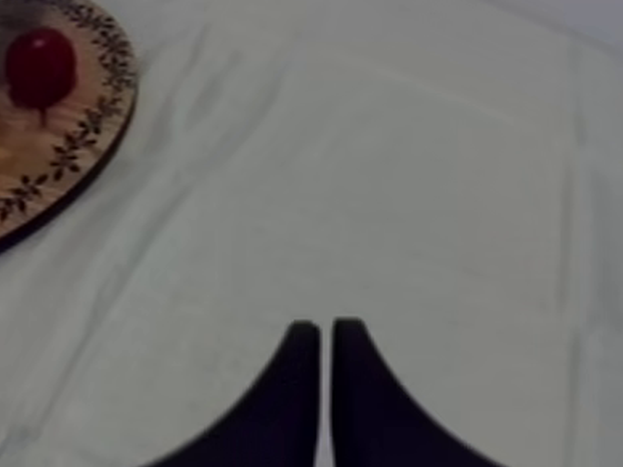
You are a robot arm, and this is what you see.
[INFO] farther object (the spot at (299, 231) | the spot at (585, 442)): The spot at (299, 231)
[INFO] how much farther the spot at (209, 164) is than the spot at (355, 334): 27.3 centimeters
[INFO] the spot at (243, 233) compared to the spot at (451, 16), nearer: The spot at (243, 233)
